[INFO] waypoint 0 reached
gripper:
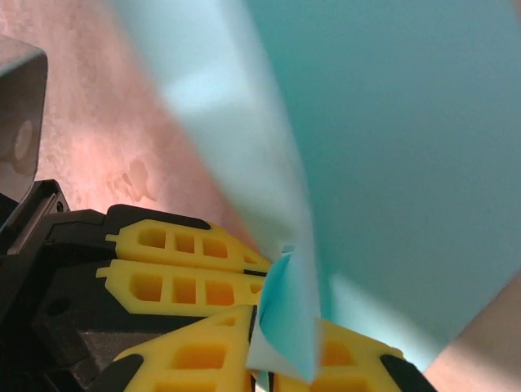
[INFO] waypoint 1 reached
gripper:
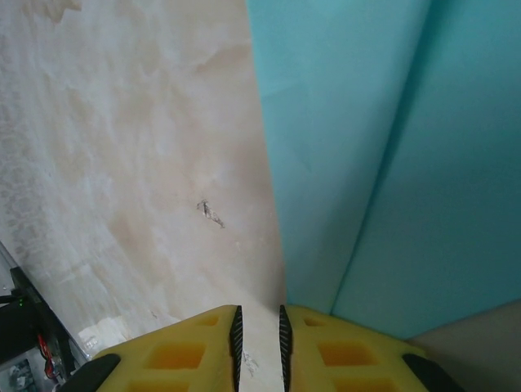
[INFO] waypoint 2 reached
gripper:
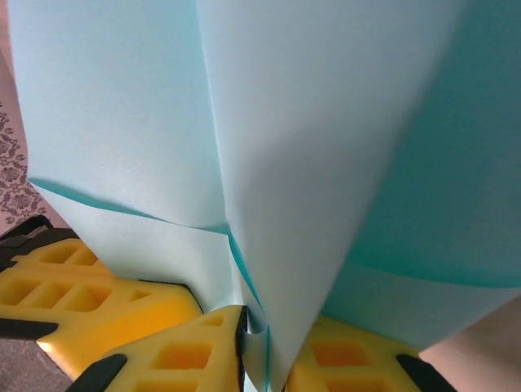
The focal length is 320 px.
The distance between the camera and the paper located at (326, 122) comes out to 0.054 metres.
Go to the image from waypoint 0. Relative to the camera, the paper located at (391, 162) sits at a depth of 0.085 metres.
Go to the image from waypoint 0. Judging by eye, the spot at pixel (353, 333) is 0.072 metres from the camera.
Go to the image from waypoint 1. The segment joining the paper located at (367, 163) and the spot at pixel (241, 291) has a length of 0.062 metres.
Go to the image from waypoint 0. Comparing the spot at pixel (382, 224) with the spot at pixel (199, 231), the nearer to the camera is the spot at pixel (382, 224).
